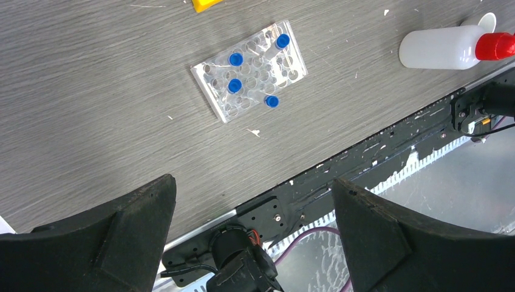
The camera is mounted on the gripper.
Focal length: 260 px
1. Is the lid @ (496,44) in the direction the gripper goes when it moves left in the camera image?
no
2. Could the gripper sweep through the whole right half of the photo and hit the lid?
yes
